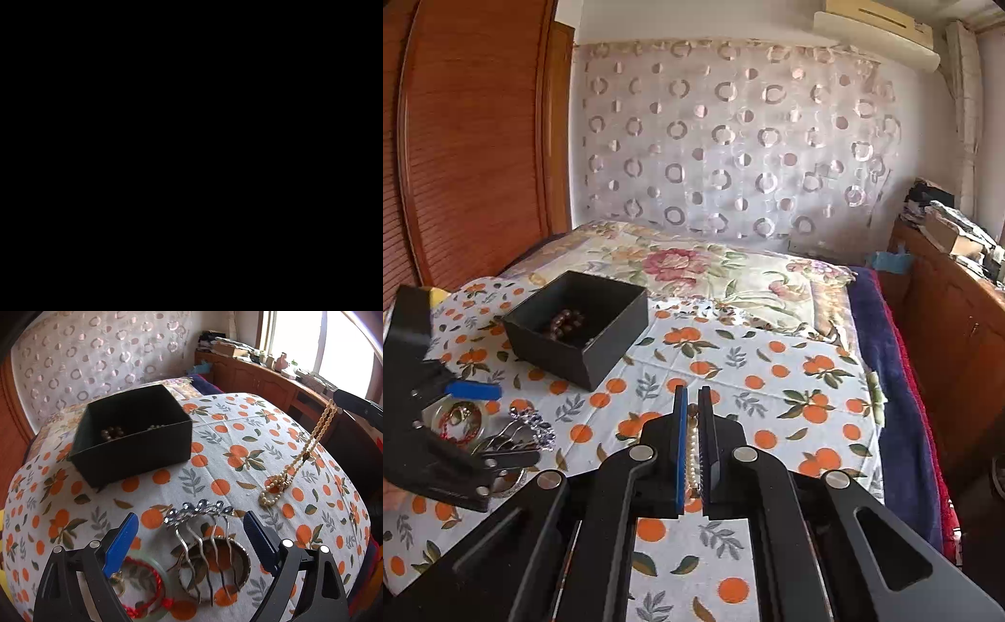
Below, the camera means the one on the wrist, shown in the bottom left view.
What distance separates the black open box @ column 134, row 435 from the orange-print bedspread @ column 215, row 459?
10.3 cm.

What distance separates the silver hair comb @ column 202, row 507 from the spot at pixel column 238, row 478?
6.1 cm.

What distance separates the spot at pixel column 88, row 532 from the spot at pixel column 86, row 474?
6.1 cm.

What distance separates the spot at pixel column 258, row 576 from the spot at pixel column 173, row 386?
121.9 cm.

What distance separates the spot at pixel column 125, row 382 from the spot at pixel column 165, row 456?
194.9 cm.

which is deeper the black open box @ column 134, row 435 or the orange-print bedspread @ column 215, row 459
The orange-print bedspread.

